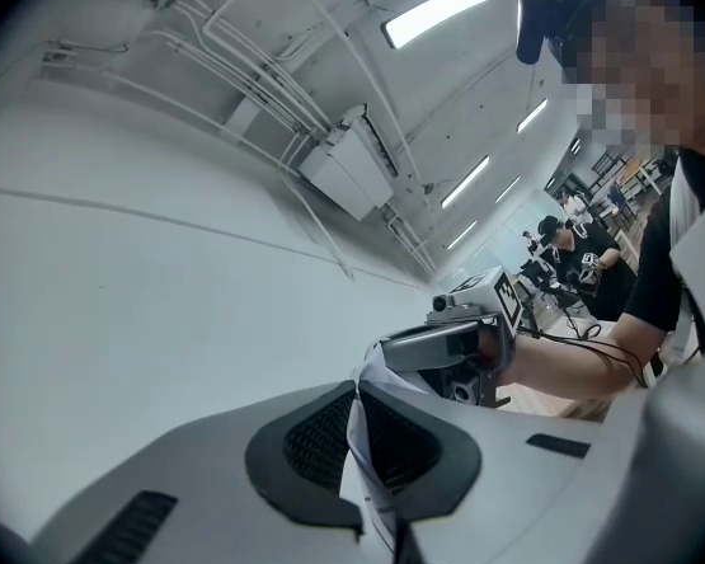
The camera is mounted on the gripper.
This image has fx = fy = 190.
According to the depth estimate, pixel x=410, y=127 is 2.08 metres from the camera.
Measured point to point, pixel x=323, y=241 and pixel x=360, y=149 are 0.88 metres apart.
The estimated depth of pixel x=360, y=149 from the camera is 1.38 metres.
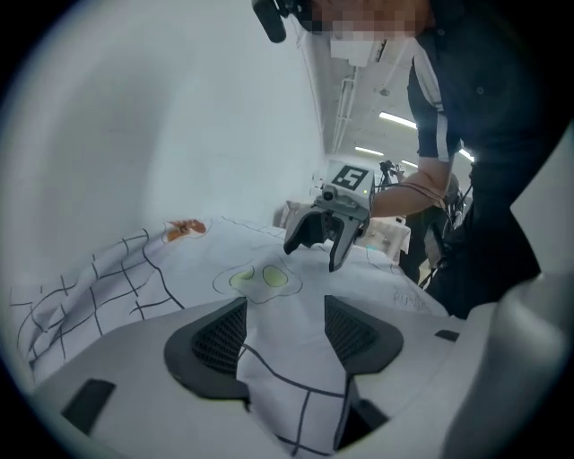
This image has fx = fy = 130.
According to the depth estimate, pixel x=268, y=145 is 0.73 metres from the camera.
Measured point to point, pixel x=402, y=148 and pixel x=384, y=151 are 0.89 metres apart.
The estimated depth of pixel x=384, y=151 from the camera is 4.62 metres.
